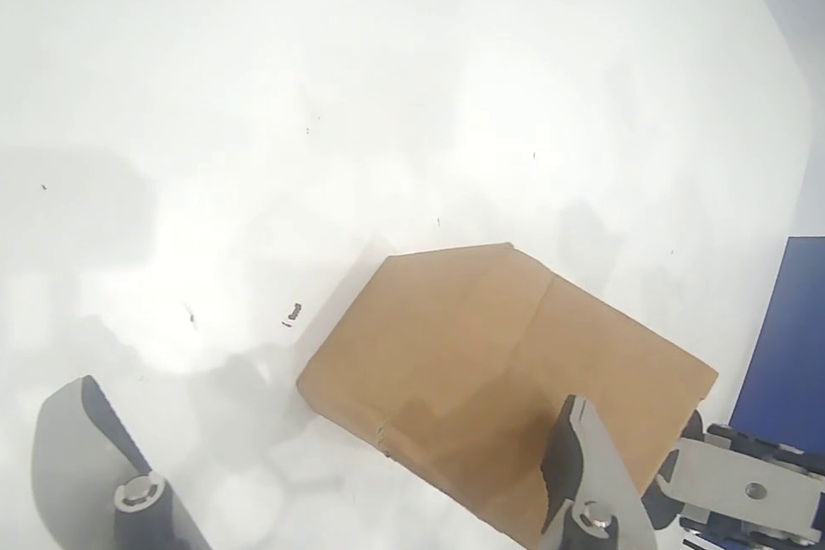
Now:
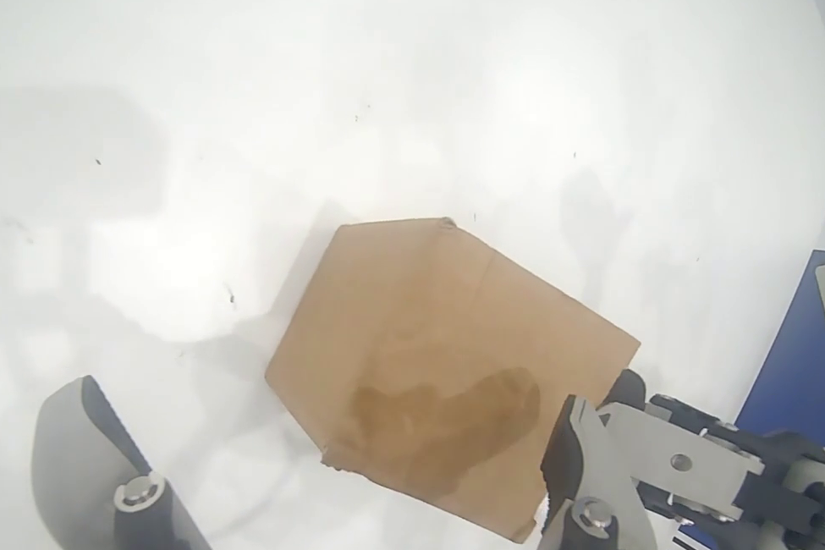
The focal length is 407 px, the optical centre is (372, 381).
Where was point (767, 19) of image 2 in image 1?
[714, 12]
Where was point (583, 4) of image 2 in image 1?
[527, 9]
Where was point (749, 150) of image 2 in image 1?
[711, 141]
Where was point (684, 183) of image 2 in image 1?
[649, 177]
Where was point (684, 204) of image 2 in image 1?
[652, 198]
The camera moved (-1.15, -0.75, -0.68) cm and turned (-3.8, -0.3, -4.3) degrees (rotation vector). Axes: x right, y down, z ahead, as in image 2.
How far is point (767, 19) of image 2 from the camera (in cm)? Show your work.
Same point in image 1: (714, 12)
Lens distortion: too large to triangulate
Depth by eye ≈ 26.4 cm
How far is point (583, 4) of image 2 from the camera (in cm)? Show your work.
Same point in image 1: (527, 9)
Lens distortion: too large to triangulate
Depth by eye ≈ 19.6 cm
